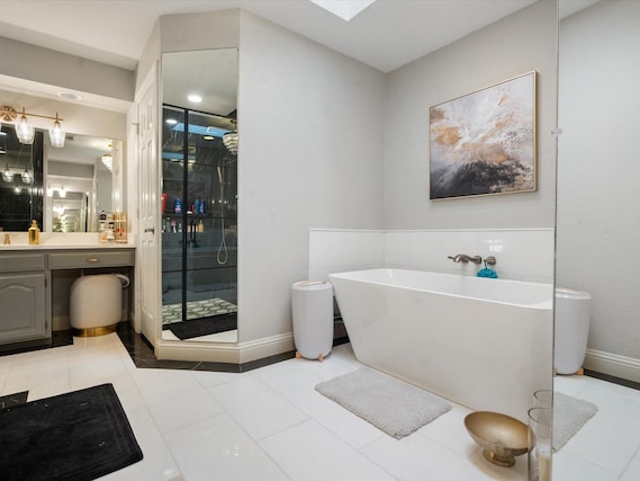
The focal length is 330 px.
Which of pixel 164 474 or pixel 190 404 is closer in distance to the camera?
pixel 164 474

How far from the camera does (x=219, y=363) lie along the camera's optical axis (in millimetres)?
2551

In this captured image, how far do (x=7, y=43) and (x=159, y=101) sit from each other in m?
1.52

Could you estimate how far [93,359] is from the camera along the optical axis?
2.63 meters

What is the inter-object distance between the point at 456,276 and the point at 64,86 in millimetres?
3958

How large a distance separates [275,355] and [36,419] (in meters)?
1.50

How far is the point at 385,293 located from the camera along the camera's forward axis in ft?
7.55

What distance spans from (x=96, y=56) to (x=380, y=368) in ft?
12.6

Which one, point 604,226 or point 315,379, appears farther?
point 315,379

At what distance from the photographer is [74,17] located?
2584 mm

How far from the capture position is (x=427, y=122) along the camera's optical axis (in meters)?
3.19

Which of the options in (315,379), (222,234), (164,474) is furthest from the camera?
(222,234)

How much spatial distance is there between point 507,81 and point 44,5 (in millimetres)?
3573

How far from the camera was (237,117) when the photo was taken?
258cm

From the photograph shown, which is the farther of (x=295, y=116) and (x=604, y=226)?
(x=295, y=116)

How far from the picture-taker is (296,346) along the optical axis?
269cm

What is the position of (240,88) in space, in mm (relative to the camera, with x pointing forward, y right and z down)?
(2555, -622, -1179)

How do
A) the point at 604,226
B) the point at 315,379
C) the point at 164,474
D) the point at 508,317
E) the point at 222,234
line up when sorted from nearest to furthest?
the point at 604,226, the point at 164,474, the point at 508,317, the point at 315,379, the point at 222,234

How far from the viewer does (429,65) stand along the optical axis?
10.5ft

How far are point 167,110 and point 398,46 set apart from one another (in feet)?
7.09

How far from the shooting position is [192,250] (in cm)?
301

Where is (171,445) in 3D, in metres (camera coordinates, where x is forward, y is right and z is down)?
(1.57, -0.71, 0.98)

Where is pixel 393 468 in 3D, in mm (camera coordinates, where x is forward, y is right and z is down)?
(1416, 312, 974)
